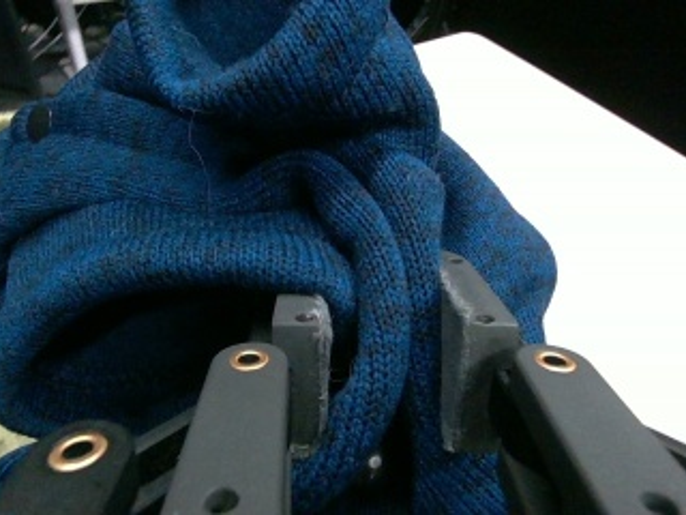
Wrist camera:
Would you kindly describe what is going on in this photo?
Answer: Two dark gripper jaws are positioned on either side of a fold in a bunched-up blue knitted item. A plain white surface lies to the right, and the background beyond it is dark. Some cables and a pale pole can be glimpsed in the upper left corner.
Can you tell me which is farther away, the spot at pixel (337, 432) or the spot at pixel (48, 61)?
Answer: The spot at pixel (48, 61), by depth.
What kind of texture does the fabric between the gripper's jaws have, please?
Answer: A ribbed, knitted texture with dark flecks.
Judging by depth only, is the blue knit @ (198, 204) nearer to the viewer than the spot at pixel (627, 224)? (yes/no)
Answer: Yes.
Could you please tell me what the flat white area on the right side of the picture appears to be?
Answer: It appears to be a flat white surface, like a tabletop.
